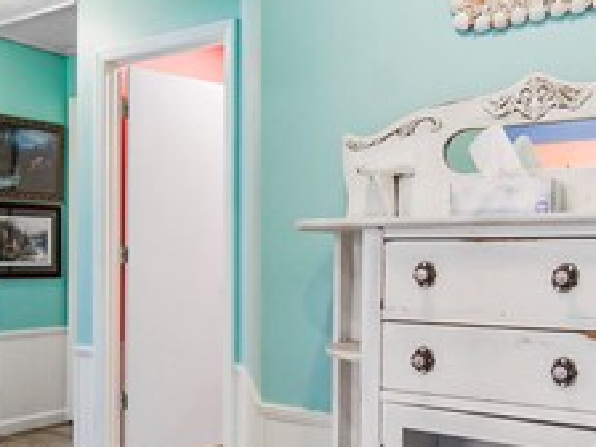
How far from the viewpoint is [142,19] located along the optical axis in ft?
11.5

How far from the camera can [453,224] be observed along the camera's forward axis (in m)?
1.48

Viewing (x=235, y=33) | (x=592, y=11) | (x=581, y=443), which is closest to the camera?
(x=581, y=443)

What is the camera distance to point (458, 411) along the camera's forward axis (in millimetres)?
1464

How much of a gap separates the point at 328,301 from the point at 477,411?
0.71 meters

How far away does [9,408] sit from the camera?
4.30m

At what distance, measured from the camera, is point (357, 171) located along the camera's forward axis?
6.34 ft

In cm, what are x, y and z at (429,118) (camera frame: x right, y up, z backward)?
(32, 26, -184)

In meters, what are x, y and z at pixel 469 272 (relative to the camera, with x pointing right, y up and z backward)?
(0.34, -0.10, -1.48)

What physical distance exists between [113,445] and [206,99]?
1.85 m

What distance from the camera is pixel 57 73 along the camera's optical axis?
480 centimetres

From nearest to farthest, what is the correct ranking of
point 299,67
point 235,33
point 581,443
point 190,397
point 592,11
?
point 581,443 < point 592,11 < point 299,67 < point 235,33 < point 190,397

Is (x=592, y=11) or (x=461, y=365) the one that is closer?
(x=461, y=365)

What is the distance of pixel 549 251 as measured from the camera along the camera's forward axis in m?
1.41

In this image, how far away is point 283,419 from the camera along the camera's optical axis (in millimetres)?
2152

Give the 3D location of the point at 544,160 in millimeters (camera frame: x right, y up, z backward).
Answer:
(559, 139, -1708)

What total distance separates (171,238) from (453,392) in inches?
96.8

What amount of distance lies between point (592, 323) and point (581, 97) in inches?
21.7

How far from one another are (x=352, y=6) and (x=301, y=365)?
1035 millimetres

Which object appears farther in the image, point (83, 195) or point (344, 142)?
point (83, 195)

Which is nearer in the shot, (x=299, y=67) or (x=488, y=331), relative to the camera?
(x=488, y=331)

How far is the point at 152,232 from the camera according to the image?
3.63m

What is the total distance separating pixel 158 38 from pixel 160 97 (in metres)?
0.36
